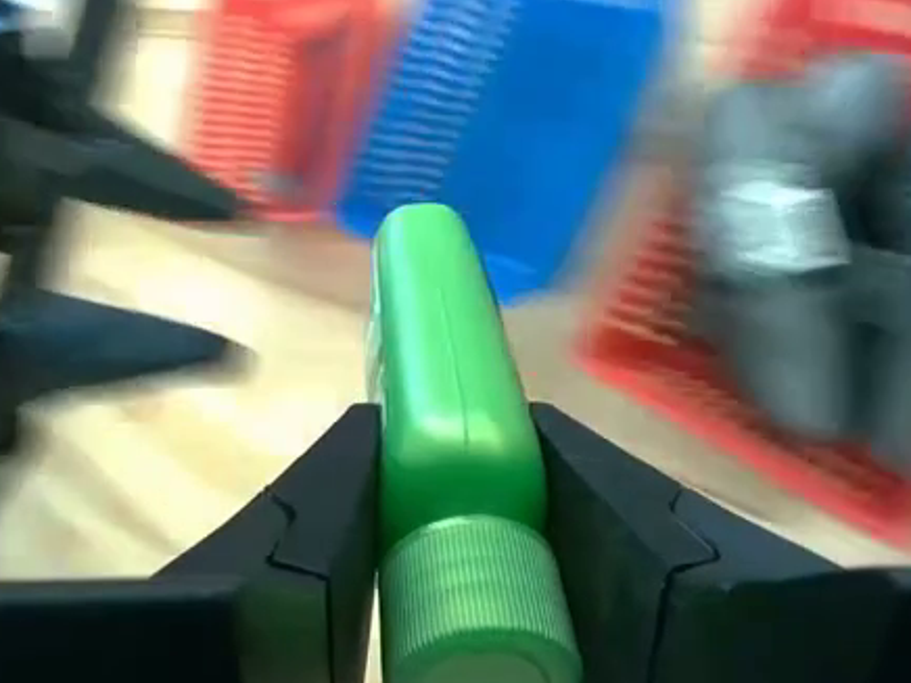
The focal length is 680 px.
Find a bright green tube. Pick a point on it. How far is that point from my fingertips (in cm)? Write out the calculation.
Where the fingertips would meet: at (464, 442), depth ≈ 10.9 cm
Bright green tube: at (446, 406), depth ≈ 8.9 cm
Ahead = object depth - fingertip depth = 8.9 - 10.9 = -2.0 cm
Right of the fingertips ≈ -0.4 cm
Down from the fingertips ≈ -0.8 cm
Total distance = sqrt(ahead^2 + right^2 + down^2) = sqrt((-2.0)^2 + (-0.4)^2 + (-0.8)^2) = 2.2 cm
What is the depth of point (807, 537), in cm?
24.2
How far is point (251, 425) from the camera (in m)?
0.421
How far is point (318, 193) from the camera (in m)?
0.383
